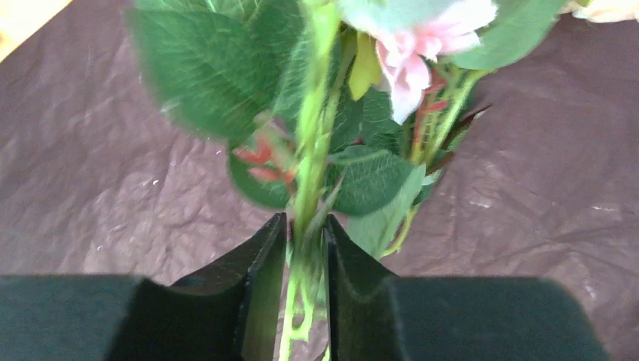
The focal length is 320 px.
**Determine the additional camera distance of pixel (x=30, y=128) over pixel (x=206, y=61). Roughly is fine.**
135 mm

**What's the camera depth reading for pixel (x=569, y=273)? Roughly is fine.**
189 mm

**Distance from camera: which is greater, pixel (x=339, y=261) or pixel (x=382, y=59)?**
Pixel (x=382, y=59)

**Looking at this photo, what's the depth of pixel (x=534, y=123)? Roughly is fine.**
174 mm

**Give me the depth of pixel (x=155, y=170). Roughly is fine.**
229 mm

